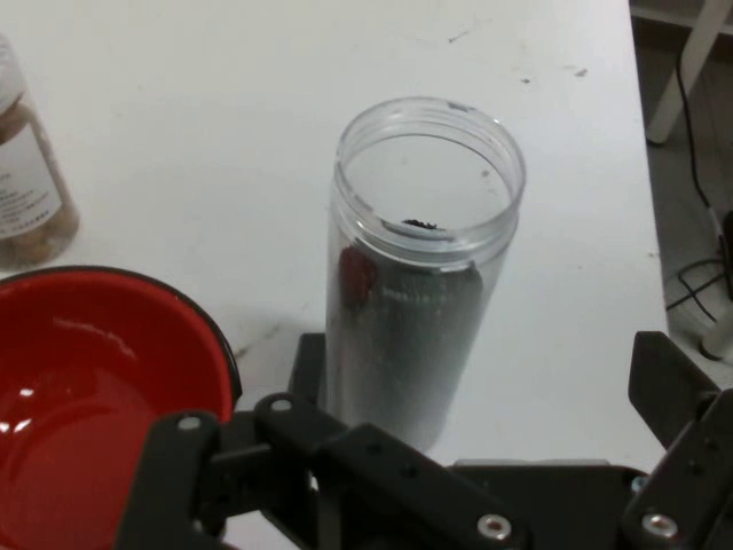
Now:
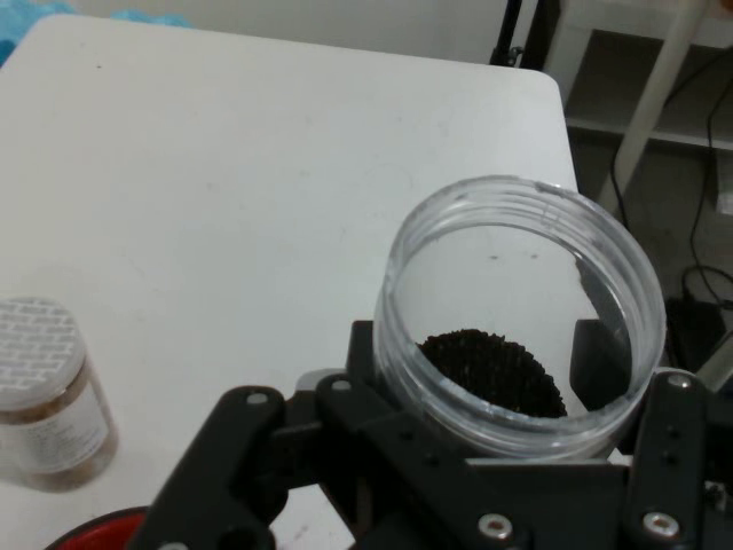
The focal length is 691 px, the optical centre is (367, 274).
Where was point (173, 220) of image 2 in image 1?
[166, 23]
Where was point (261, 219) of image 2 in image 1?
[264, 28]
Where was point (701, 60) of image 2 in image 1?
out of view
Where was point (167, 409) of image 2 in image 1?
[137, 202]
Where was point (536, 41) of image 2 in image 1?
out of view
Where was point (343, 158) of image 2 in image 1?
out of view
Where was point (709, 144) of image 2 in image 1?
out of view
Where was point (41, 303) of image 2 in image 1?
out of view
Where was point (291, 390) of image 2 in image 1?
[278, 194]
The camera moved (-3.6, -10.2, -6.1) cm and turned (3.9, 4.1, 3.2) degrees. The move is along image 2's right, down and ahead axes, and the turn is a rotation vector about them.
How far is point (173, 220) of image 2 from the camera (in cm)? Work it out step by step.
Same point in image 1: (166, 23)
Lens distortion: small
With the camera's turn undone = (166, 23) rotated by (-3.9, -4.1, -3.2) degrees = (104, 83)
Parallax in y = 83 − 220 = -137 px
Pixels from centre = 83 − 274 = -191 px
Depth = (focal length × move down − pixels from centre × move ahead) / parallax = (691 × (-10.2) − (-191) × (-6.1)) / (-137) = (-7048.2 − 1165.1) / (-137) = -8213.3 / (-137) = 60.0 cm
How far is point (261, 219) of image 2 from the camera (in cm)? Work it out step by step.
Same point in image 1: (264, 28)
Lens distortion: small
With the camera's turn undone = (264, 28) rotated by (-3.9, -4.1, -3.2) degrees = (203, 84)
Parallax in y = 84 − 219 = -135 px
Pixels from centre = 84 − 274 = -190 px
Depth = (focal length × move down − pixels from centre × move ahead) / parallax = (691 × (-10.2) − (-190) × (-6.1)) / (-135) = (-7048.2 − 1159) / (-135) = -8207.2 / (-135) = 60.8 cm
